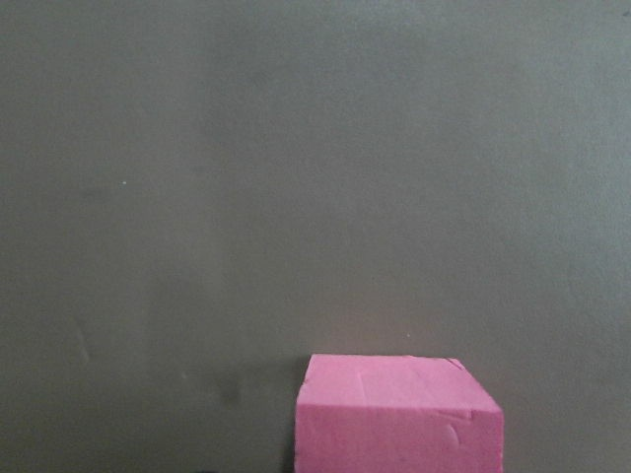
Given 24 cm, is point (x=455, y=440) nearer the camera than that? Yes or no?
Yes
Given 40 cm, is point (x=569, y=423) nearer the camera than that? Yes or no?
Yes
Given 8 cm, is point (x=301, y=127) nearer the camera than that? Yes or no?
No
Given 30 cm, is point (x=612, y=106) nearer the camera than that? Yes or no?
Yes
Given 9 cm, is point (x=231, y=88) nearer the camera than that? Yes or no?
No
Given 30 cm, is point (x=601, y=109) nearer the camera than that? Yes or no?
Yes
